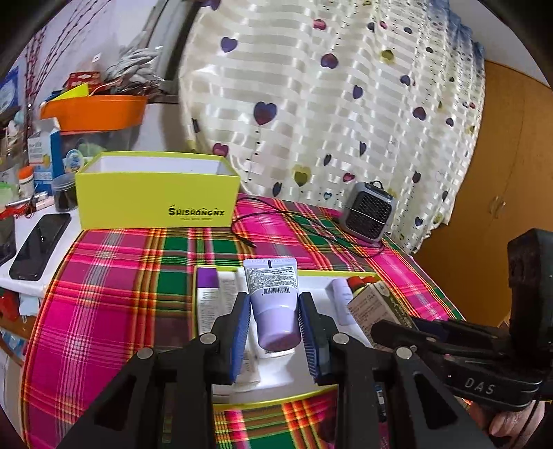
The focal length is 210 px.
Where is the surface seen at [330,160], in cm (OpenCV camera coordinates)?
(19.5, -28.2, 67.6)

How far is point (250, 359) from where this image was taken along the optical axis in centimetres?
15.2

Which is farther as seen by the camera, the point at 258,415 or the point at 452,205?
the point at 452,205

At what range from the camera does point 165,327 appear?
0.184 metres

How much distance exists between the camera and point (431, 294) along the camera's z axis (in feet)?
1.263

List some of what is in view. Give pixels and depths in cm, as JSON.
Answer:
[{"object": "lavender tube", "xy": [272, 304], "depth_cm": 11.2}]

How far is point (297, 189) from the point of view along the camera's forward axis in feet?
2.347

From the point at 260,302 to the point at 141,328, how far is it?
0.149 meters

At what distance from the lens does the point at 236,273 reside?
0.734 ft

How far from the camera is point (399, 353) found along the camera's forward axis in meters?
0.064

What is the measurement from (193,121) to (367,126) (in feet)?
1.939

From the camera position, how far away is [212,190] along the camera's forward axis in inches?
12.52

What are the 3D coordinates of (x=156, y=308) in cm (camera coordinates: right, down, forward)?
(-12.8, 7.2, 19.8)

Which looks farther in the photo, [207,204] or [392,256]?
[392,256]

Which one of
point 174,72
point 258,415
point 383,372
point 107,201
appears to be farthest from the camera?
point 174,72

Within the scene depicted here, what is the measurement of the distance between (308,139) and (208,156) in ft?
1.194

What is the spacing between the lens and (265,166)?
54.2cm

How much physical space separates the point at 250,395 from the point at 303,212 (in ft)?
1.473
